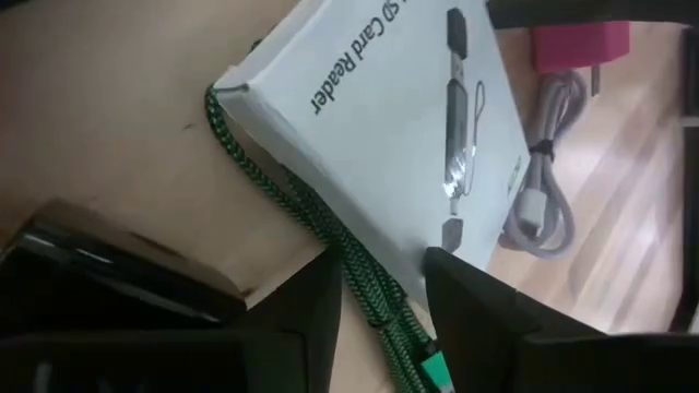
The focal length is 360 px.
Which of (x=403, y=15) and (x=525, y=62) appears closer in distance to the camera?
(x=403, y=15)

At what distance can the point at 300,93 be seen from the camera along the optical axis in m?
0.07

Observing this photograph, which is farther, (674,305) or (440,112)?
(674,305)

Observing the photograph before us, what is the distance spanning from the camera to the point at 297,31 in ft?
0.23

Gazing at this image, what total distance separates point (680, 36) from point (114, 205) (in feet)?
1.56

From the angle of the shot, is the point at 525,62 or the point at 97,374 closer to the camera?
the point at 97,374

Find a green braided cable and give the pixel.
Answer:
[327,240]

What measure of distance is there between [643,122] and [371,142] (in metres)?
0.34

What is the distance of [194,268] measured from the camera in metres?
0.09

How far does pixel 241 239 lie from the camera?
99 mm

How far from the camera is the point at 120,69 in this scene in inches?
3.04

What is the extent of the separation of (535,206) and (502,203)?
3.4cm

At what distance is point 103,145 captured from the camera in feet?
0.25

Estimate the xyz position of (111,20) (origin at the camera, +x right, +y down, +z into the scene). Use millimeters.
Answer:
(-51, -39, 75)

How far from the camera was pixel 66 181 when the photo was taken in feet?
0.24

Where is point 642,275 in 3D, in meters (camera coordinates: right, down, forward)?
(0.318, 0.083, 0.380)

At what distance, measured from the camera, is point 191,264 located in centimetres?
9.0

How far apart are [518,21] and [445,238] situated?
79 millimetres
